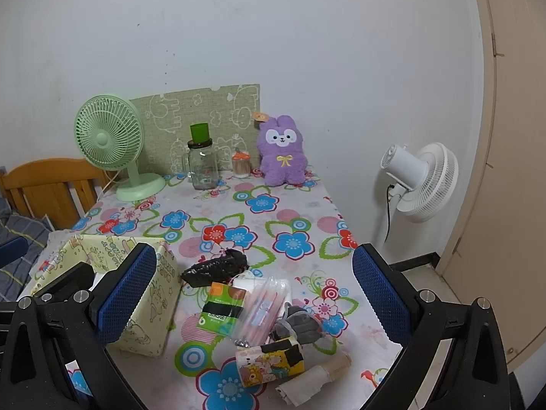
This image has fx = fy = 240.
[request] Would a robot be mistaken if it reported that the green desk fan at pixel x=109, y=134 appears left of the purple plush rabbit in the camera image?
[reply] no
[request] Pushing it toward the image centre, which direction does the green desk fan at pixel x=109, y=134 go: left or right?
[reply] right
